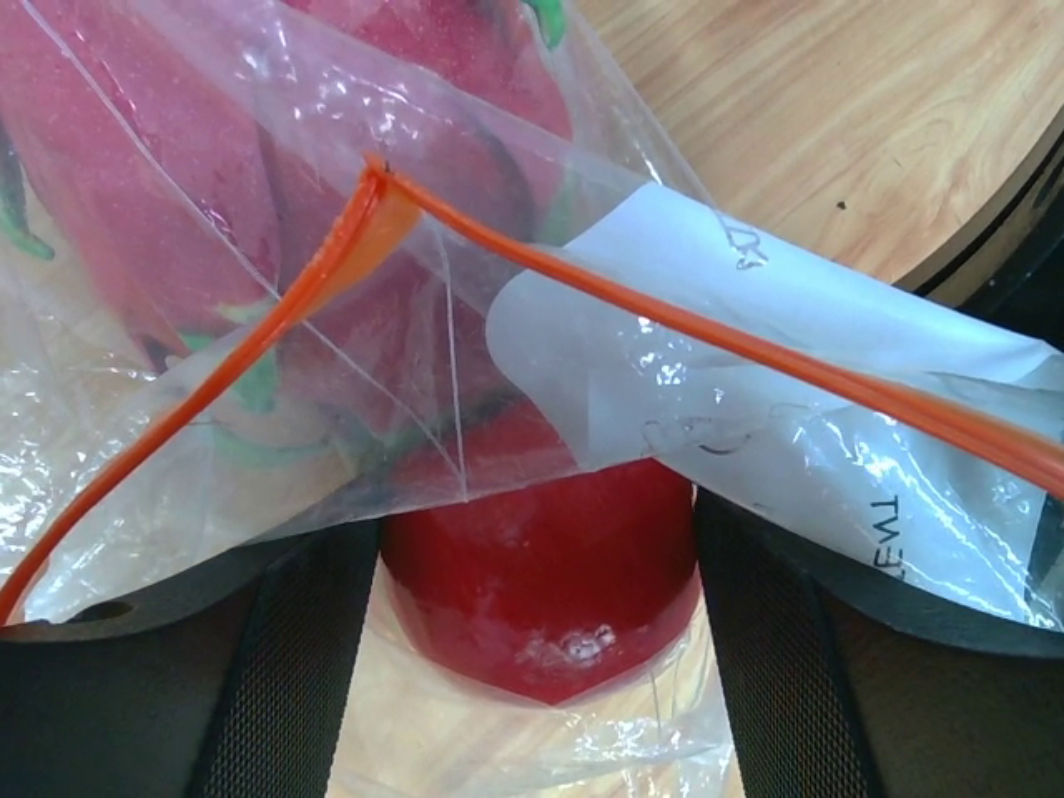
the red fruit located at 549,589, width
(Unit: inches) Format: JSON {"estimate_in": 1.7}
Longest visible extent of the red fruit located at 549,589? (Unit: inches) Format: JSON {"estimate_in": 2.4}
